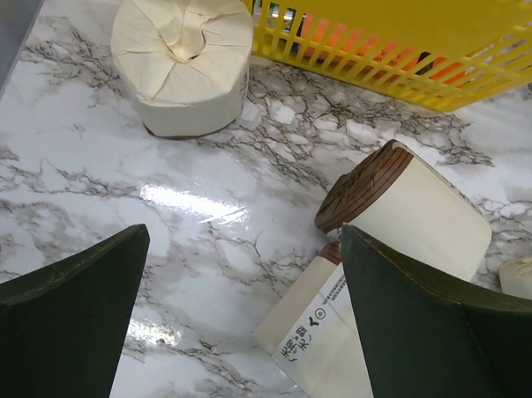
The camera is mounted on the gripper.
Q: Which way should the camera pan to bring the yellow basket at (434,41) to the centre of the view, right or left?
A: right
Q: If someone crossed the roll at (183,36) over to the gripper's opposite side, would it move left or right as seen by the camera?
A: right
